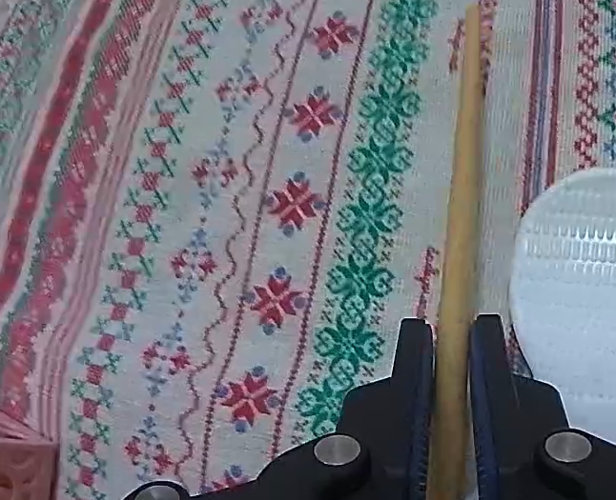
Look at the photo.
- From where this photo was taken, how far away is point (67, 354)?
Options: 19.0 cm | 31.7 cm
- 19.0 cm
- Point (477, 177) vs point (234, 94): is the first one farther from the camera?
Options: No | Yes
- No
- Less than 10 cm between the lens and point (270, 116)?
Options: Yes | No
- No
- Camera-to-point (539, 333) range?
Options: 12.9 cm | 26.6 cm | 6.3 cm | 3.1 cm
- 12.9 cm
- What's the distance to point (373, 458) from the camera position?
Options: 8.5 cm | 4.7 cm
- 8.5 cm
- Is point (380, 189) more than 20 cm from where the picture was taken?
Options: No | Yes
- No
